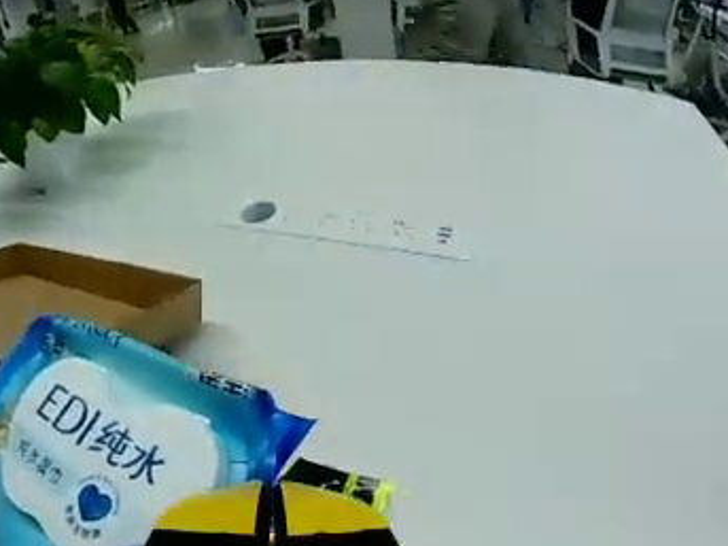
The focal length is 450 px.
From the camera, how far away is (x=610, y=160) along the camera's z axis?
539 millimetres

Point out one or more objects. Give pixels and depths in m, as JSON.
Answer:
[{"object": "box", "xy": [47, 296], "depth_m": 0.384}, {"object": "power strip", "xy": [366, 230], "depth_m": 0.461}, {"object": "potted plant", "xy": [26, 94], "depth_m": 0.500}, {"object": "white table", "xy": [546, 317], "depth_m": 0.358}]

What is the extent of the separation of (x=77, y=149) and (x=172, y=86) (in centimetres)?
43.0

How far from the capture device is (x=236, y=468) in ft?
0.452

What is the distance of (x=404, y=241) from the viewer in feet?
1.455

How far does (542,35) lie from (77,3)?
5.894 meters

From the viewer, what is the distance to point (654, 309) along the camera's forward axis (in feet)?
1.149

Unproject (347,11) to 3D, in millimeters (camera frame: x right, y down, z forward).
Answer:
(-35, -1776, 2686)

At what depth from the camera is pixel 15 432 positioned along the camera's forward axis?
14.0 centimetres

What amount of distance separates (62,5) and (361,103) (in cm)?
656.2

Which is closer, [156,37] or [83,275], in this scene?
[83,275]

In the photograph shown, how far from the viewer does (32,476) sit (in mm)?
127

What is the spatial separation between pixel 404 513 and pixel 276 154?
1.653 ft

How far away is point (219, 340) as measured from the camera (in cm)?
36.5

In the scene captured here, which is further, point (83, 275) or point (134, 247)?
point (134, 247)

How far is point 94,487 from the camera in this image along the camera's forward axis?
0.125m

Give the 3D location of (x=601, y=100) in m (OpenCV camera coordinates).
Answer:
(0.450, -0.308, 0.695)

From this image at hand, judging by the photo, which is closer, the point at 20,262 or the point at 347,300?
the point at 347,300
